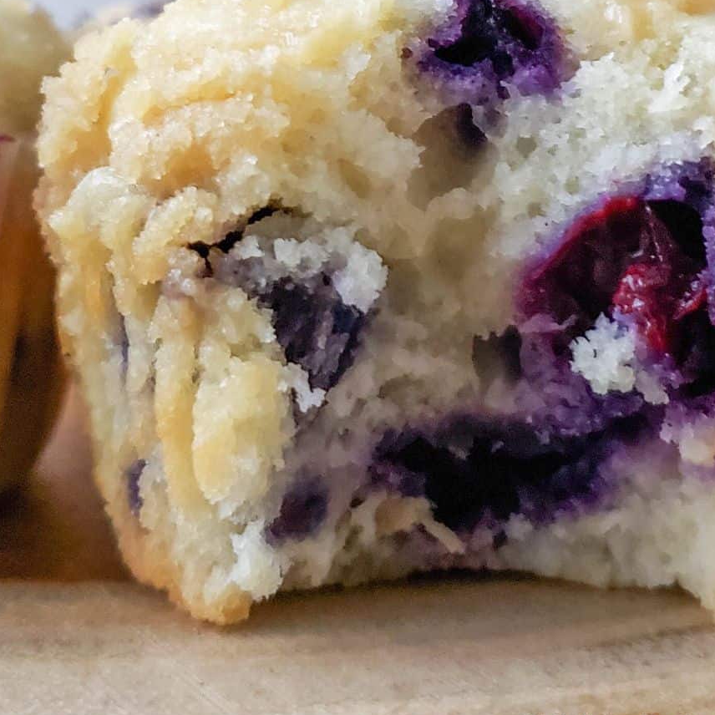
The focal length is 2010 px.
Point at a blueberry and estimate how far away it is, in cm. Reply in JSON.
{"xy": [498, 469], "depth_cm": 16.3}
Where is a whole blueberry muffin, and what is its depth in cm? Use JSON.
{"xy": [480, 269], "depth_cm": 15.7}
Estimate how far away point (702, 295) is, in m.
0.153
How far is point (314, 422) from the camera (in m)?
0.156
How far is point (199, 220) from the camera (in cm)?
15.0
